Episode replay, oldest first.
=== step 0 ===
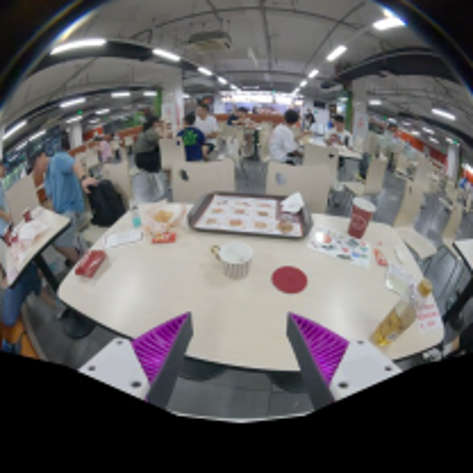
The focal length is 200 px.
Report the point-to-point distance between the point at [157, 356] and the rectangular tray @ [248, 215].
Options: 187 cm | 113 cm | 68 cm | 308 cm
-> 68 cm
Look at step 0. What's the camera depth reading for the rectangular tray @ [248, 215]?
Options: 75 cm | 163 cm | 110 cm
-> 75 cm
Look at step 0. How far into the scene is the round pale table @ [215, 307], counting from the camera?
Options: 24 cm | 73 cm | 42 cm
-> 42 cm
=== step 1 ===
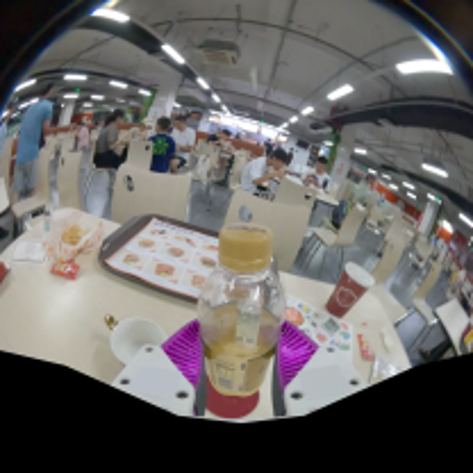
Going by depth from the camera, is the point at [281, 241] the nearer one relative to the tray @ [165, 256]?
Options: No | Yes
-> No
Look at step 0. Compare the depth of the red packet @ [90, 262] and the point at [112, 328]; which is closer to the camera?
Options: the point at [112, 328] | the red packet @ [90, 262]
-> the point at [112, 328]
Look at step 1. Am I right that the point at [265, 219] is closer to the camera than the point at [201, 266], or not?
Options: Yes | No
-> No
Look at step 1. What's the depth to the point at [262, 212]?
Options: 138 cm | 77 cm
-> 77 cm
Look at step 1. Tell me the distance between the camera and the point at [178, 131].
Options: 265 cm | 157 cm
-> 265 cm
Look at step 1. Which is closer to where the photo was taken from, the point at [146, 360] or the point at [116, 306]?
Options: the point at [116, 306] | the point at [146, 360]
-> the point at [146, 360]
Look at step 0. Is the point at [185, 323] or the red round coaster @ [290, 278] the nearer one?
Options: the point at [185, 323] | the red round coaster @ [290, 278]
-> the point at [185, 323]
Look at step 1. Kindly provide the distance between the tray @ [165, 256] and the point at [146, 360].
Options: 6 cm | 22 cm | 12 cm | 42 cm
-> 42 cm
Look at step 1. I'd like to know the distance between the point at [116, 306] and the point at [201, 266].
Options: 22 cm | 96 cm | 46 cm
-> 22 cm
